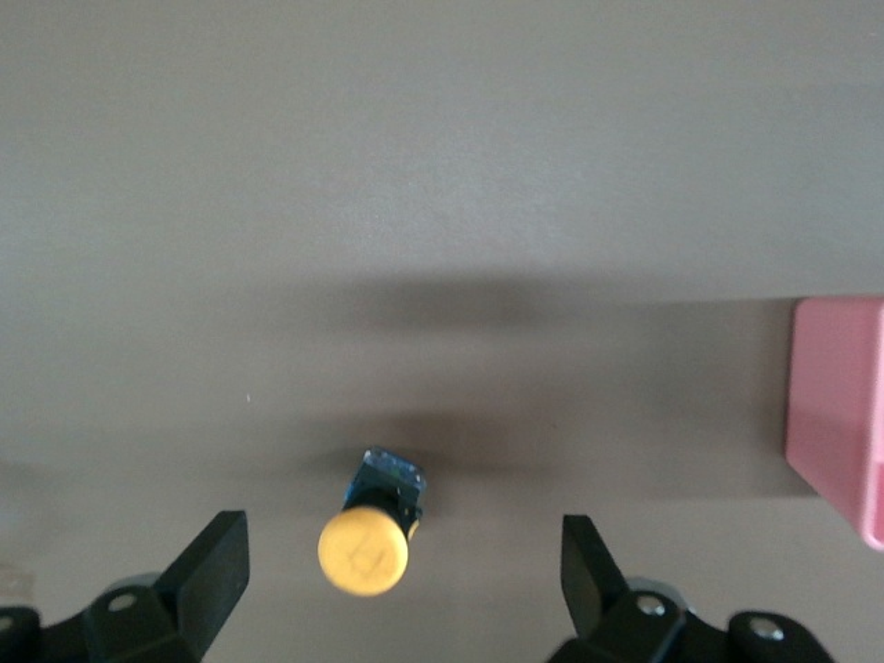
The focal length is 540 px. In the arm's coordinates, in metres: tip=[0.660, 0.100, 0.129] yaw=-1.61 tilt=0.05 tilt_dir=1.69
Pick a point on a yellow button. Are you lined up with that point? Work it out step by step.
Yellow button: at (365, 549)
Spot straight below the gripper: (436, 411)
Offset right in the picture ≈ -0.026 m
Offset up in the picture ≈ -0.038 m
Picture right, in the arm's axes = (cos(yaw), sin(yaw)) = (cos(-1.61), sin(-1.61)) = (-0.039, -0.999)
Picture up, in the arm's axes = (-sin(yaw), cos(yaw)) = (0.999, -0.039)
Move = offset right × picture right + offset up × picture up = -0.026 × (-0.039, -0.999) + (-0.038) × (0.999, -0.039) = (-0.037, 0.027) m
Target = tip + move = (0.660, 0.100) + (-0.037, 0.027) = (0.623, 0.127) m
Length of the move = √((-0.037)² + 0.027²) = 0.046 m
Lined up (within 0.02 m)? 0.046 ≥ 0.02, so no
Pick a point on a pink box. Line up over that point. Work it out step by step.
Pink box: at (839, 415)
Spot straight below the gripper: (436, 411)
Offset right in the picture ≈ 0.188 m
Offset up in the picture ≈ 0.011 m
Picture right, in the arm's axes = (cos(yaw), sin(yaw)) = (cos(-1.61), sin(-1.61)) = (-0.039, -0.999)
Picture up, in the arm's axes = (-sin(yaw), cos(yaw)) = (0.999, -0.039)
Move = offset right × picture right + offset up × picture up = 0.188 × (-0.039, -0.999) + 0.011 × (0.999, -0.039) = (0.004, -0.188) m
Target = tip + move = (0.660, 0.100) + (0.004, -0.188) = (0.664, -0.088) m
Length of the move = √(0.004² + (-0.188)²) = 0.188 m
Already lined up (within 0.02 m)? 0.188 ≥ 0.02, so no
